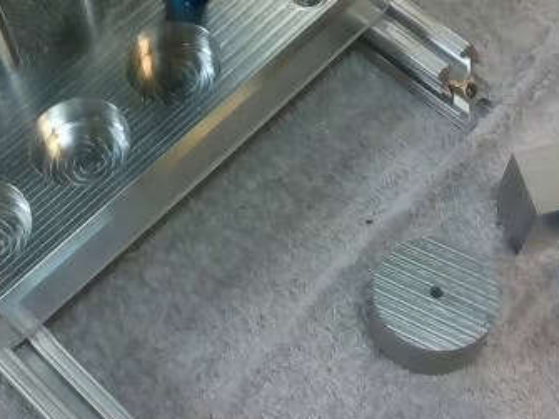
Measured from the camera, point 282,149 is 46.6 centimetres away.
From where the picture was taken, point 186,197 is about 45.5 centimetres away.
The depth at point 544,74 is 48.4 centimetres.
Along the camera's viewing axis, point 236,349 is 42.3 centimetres out.
The segment joining point 449,292 and point 282,149 has a length of 10.8 centimetres.
Point 201,37 appears at a camera distance of 42.5 centimetres.
